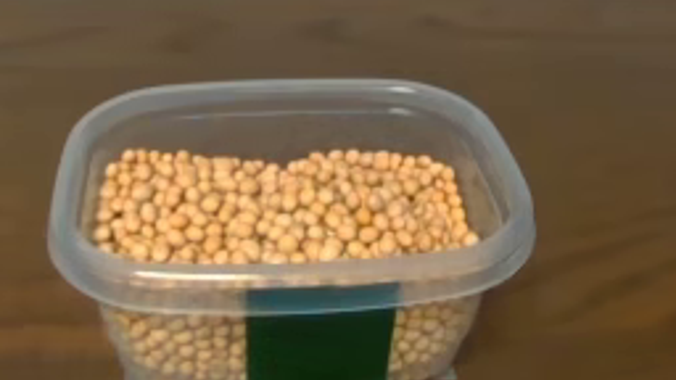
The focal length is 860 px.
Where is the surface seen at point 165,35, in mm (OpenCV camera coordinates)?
(-111, -99, 535)

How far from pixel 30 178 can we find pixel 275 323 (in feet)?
0.640

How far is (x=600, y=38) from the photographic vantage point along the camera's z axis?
0.549m

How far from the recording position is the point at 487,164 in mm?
318

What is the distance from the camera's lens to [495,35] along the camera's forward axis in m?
0.548

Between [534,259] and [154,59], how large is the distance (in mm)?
258

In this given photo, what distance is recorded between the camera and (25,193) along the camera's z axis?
39.7cm

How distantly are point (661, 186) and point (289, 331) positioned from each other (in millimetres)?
232

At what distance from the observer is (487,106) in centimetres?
47.7

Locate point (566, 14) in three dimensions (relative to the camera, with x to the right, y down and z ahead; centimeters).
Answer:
(15.1, -11.8, 57.7)

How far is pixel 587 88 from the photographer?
49.7 centimetres

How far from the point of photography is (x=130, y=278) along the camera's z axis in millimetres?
255

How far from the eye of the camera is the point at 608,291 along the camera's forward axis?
36.1cm

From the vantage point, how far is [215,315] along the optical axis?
0.849 ft

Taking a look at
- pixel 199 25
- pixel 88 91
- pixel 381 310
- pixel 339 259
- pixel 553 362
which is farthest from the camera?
pixel 199 25

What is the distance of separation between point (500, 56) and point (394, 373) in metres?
0.278

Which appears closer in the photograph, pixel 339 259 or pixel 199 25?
pixel 339 259

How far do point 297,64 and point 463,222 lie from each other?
224mm

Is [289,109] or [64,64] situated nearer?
[289,109]

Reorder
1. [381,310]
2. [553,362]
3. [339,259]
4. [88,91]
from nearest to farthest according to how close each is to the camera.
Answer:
[381,310], [339,259], [553,362], [88,91]

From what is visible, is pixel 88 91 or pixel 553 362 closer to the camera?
pixel 553 362

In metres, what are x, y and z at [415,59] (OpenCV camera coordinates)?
(0.046, -0.080, 0.518)

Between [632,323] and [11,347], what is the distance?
239 millimetres
